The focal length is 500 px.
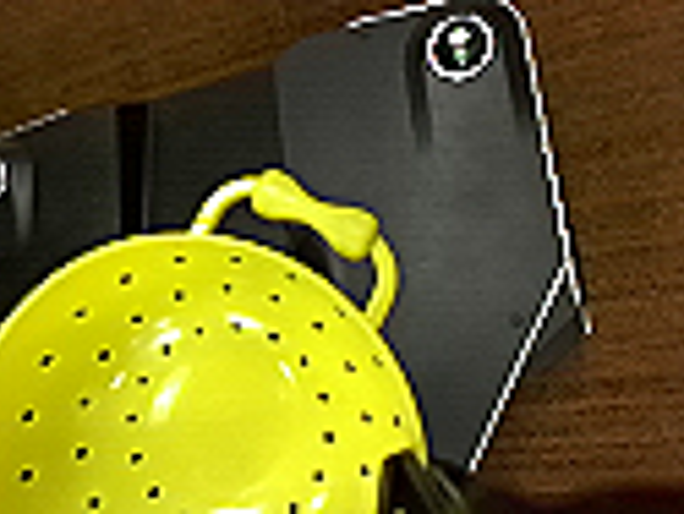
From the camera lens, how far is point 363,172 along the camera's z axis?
1.427 ft

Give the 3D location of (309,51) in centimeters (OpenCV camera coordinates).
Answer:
(-3.1, -19.5, 46.8)

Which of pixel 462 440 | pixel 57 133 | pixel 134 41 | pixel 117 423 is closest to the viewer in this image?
pixel 117 423

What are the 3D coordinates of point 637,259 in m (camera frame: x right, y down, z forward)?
(0.286, 0.003, 0.475)

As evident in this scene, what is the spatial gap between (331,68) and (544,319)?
0.289 meters

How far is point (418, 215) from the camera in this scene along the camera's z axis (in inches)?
16.33

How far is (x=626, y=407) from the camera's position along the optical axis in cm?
49.6

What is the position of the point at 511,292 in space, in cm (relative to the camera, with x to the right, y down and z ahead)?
(13.2, 2.8, 38.3)

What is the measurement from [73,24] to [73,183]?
0.415 metres

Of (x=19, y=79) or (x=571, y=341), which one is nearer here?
(x=571, y=341)

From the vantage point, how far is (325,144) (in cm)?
45.1

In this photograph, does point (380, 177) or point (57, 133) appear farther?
point (57, 133)

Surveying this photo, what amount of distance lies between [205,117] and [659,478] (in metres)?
0.614

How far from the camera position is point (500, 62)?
0.405 metres

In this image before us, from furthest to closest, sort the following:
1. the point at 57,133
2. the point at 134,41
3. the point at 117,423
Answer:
the point at 134,41, the point at 57,133, the point at 117,423

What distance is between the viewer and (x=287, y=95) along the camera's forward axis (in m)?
0.471

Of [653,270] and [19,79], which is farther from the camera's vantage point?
[19,79]

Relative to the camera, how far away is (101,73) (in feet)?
2.512

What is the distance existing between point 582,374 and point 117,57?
76.3 cm

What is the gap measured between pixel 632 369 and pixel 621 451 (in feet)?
0.297

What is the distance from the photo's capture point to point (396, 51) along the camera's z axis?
43.6cm

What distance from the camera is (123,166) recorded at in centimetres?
54.1

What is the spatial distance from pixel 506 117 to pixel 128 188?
0.393 m
